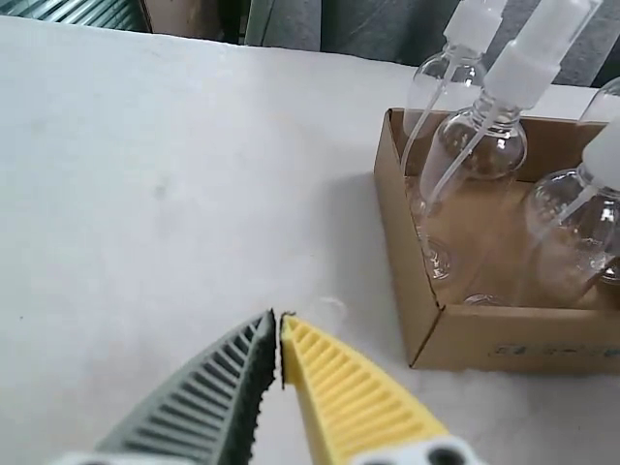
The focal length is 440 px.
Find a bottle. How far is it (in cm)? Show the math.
Pixel: (479, 147)
Edges: (450, 115), (526, 150)
Size in pixels = √((526 − 450)² + (150 − 115)²) = 84 px
Real size ≈ 3.6 cm
Depth = focal length × real size ÷ size in pixels = 440 × 3.6 ÷ 84 = 18.9 cm
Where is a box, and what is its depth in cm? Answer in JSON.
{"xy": [449, 334], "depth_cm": 18.7}
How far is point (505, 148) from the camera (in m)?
0.19
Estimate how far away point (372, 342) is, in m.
0.22
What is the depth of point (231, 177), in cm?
29.1
